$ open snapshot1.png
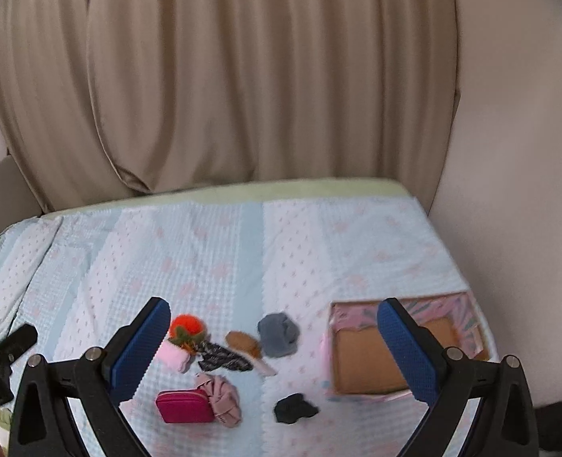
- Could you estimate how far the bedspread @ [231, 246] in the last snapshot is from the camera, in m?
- 0.677 m.
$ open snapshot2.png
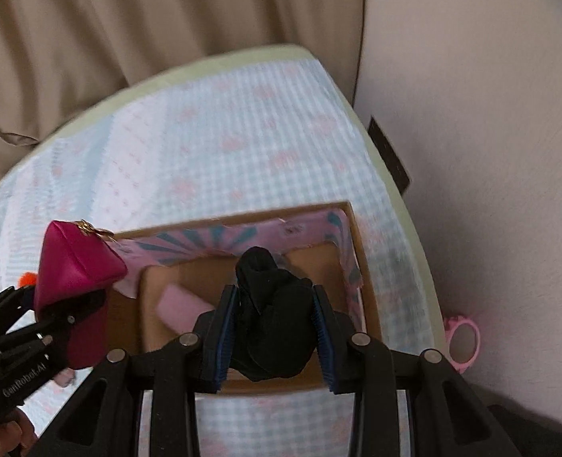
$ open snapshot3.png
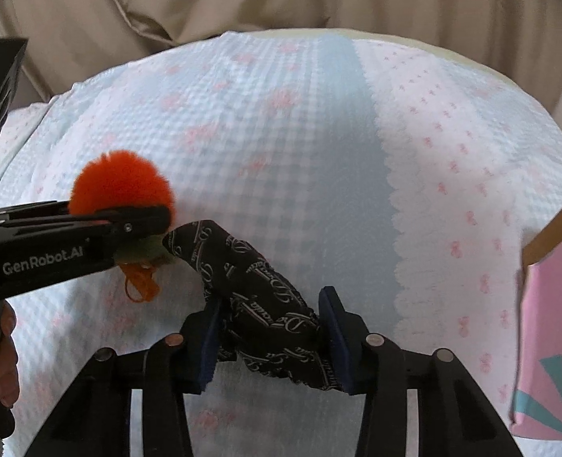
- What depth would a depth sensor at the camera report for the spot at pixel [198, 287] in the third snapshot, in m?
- 0.148 m.
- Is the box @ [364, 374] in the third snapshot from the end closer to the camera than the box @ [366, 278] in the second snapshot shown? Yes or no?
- No.
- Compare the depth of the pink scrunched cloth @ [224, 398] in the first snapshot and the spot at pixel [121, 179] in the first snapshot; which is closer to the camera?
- The pink scrunched cloth @ [224, 398] in the first snapshot.
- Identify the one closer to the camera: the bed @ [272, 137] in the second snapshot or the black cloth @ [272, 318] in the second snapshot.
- The black cloth.
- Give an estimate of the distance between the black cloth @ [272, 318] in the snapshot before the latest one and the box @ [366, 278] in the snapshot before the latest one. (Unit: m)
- 0.136 m.
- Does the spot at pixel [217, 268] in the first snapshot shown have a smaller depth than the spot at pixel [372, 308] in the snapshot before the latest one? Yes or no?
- No.
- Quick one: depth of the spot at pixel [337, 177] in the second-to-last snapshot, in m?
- 0.358 m.
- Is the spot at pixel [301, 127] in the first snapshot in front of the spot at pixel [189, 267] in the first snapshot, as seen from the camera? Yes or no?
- No.
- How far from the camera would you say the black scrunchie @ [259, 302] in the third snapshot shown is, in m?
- 0.098 m.
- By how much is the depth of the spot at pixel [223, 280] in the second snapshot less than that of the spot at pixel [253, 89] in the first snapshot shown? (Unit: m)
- 0.436 m.
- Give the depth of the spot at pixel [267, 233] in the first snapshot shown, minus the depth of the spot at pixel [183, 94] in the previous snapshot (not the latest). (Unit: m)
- 0.228 m.
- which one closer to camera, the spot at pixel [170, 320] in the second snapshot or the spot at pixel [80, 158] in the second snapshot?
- The spot at pixel [170, 320] in the second snapshot.
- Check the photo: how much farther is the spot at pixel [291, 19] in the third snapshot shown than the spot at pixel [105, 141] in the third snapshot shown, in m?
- 0.199 m.
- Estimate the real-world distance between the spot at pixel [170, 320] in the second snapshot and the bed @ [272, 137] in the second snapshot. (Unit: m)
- 0.321 m.
